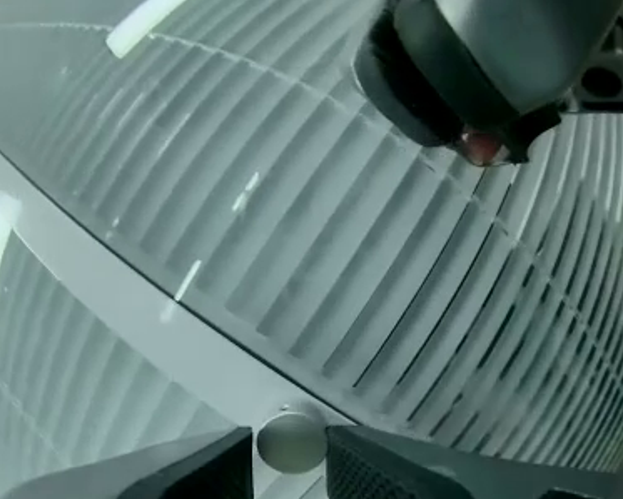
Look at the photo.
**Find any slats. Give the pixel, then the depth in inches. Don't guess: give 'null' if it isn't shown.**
(294, 212), 6.1in

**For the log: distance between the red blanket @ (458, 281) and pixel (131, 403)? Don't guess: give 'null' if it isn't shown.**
null

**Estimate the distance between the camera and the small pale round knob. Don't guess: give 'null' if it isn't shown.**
3.4in

